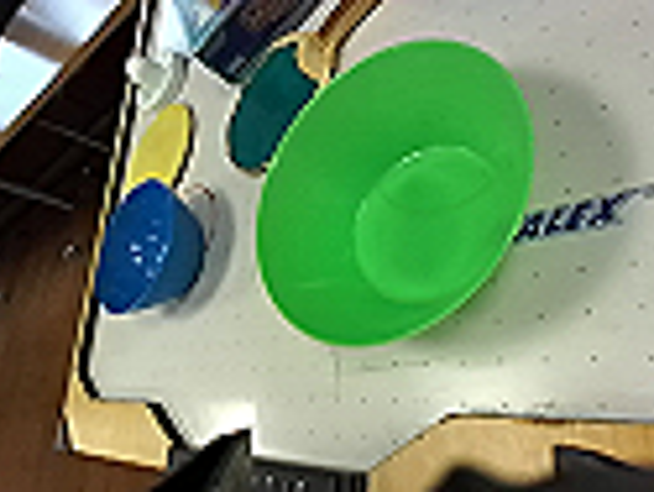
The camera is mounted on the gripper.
Prompt: How far do you reckon the blue bowl near <143, 248> is from the green bowl near <400, 217>?
Response: roughly 354 millimeters

Prompt: how far away is the blue bowl near <143, 248> from the camera in this shot
Response: roughly 582 millimeters

Prompt: What's the distance from my viewpoint to the point at <630, 112>?
Response: roughly 279 millimeters

Prompt: Camera distance of the point at <264, 280>?
Response: roughly 344 millimeters

Prompt: Estimate the camera's range to the point at <238, 468>.
Response: roughly 104 millimeters

Prompt: What's the distance between the point at <232, 70> and the point at <572, 175>?
Response: roughly 407 millimeters

